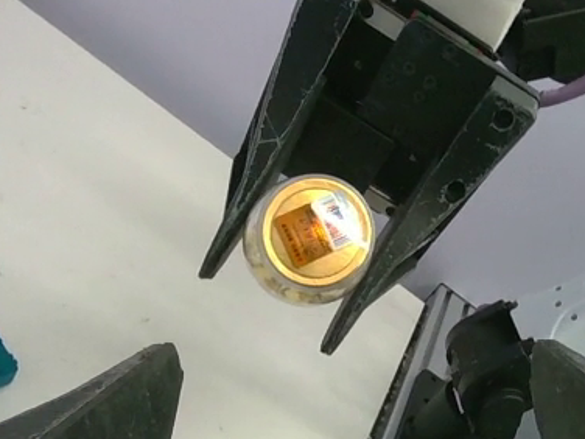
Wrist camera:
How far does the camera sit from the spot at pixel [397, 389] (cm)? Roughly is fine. Estimated at 58 cm.
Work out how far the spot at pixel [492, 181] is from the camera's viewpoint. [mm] Close to 740 mm.
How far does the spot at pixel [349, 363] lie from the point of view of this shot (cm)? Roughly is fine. It's 58 cm away.
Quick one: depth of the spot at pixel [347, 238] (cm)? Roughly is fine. Its depth is about 20 cm.
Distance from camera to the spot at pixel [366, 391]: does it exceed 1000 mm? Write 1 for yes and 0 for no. 0
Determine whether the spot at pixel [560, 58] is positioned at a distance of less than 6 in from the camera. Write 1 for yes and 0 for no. 0
